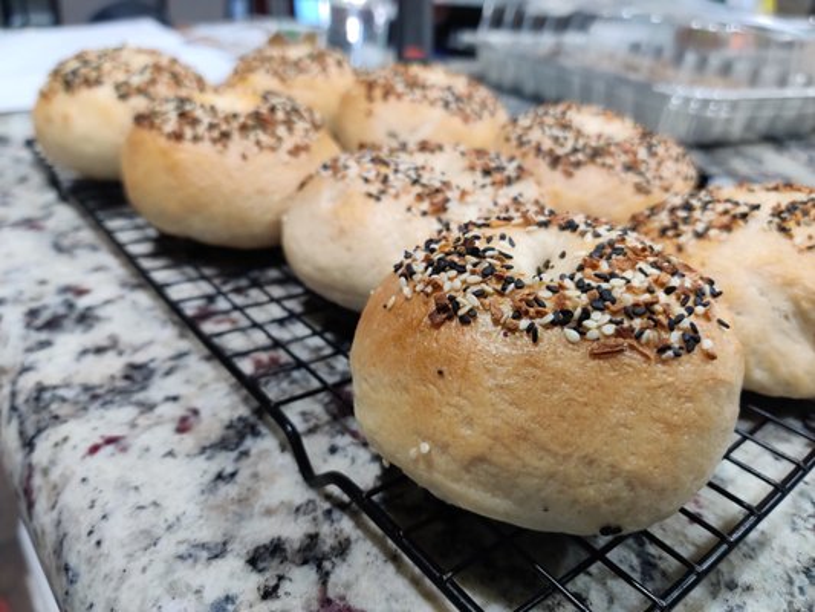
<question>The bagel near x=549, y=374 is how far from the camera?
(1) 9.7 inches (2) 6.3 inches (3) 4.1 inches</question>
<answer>(1) 9.7 inches</answer>
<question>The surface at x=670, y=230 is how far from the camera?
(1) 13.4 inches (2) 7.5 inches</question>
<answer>(1) 13.4 inches</answer>
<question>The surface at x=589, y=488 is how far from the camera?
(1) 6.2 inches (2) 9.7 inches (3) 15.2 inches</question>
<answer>(2) 9.7 inches</answer>
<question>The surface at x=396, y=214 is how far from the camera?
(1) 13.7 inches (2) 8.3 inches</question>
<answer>(1) 13.7 inches</answer>
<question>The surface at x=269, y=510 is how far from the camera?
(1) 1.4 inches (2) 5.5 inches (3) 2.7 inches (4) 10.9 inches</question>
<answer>(4) 10.9 inches</answer>
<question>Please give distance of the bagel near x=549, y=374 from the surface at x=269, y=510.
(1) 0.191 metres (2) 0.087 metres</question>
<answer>(2) 0.087 metres</answer>
